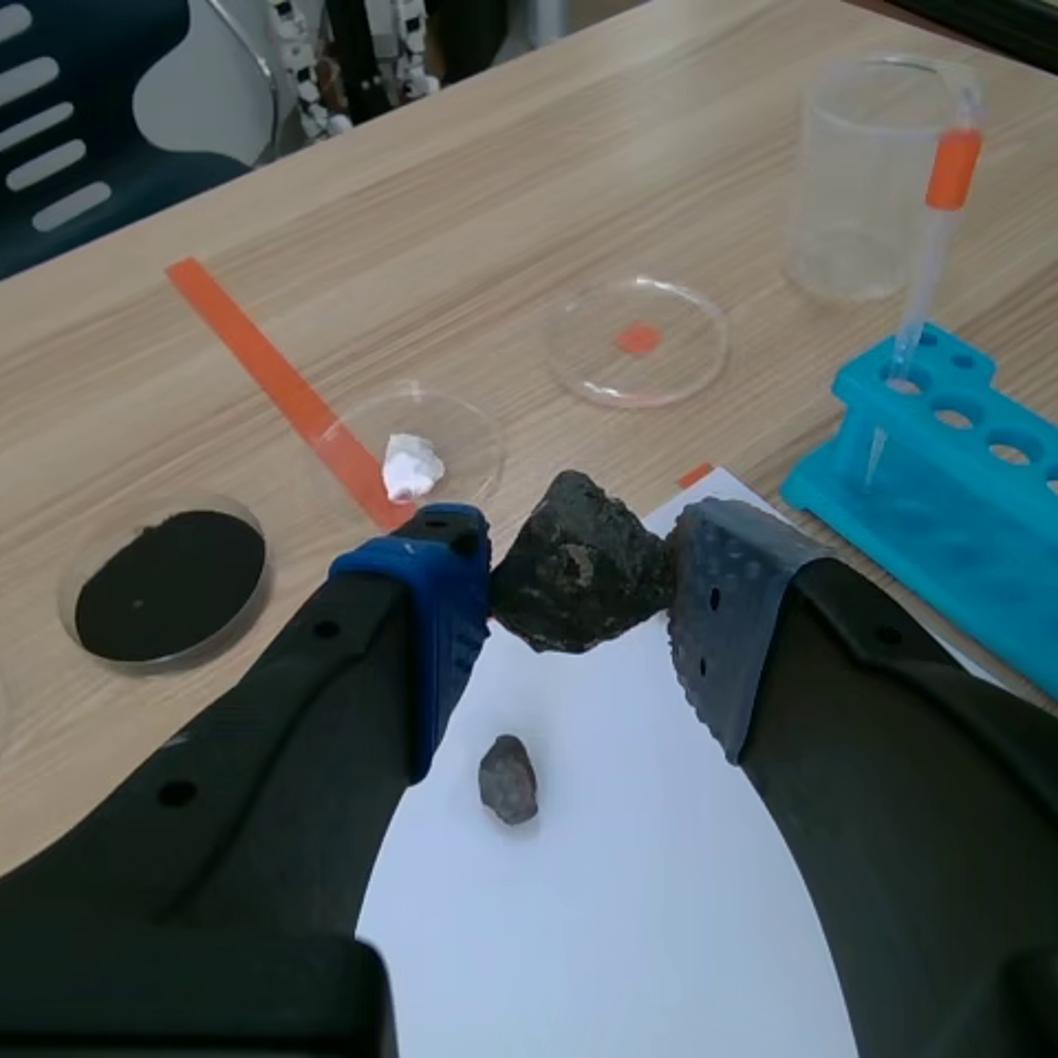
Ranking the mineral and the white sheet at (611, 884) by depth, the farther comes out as the white sheet.
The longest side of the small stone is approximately 1 in.
